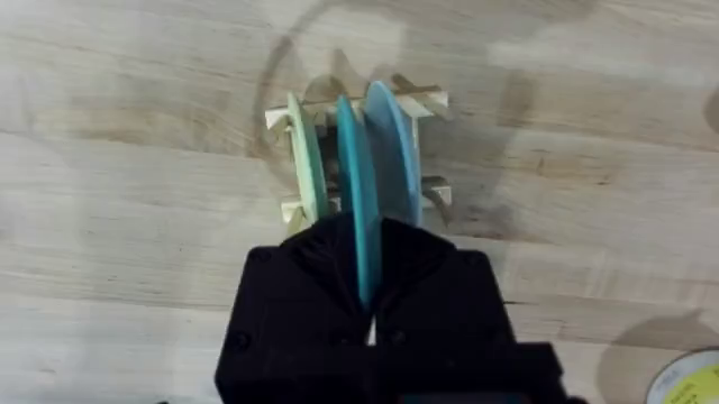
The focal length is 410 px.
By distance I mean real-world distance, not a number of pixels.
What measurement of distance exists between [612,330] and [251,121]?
35.7 centimetres

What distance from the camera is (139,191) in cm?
30.9

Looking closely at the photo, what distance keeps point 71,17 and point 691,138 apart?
1.475ft

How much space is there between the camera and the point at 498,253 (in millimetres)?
337

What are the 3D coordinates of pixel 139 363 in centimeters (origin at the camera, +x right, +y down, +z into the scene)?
(-19.6, 14.6, 35.8)

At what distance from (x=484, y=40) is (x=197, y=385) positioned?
1.222 feet

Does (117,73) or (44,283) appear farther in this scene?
(44,283)

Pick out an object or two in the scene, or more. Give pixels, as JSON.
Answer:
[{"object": "dish rack", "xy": [354, 158]}]

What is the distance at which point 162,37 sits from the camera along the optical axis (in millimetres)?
275

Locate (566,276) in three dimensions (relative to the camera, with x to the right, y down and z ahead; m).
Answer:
(0.171, 0.068, 0.347)

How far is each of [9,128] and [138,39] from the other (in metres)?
0.116

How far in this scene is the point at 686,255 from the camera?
1.132 ft

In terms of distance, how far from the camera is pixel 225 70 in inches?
11.16

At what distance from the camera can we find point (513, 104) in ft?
0.981

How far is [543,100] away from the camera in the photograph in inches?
11.77

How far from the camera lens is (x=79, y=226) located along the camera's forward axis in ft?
1.037

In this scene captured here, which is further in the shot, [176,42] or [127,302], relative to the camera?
[127,302]
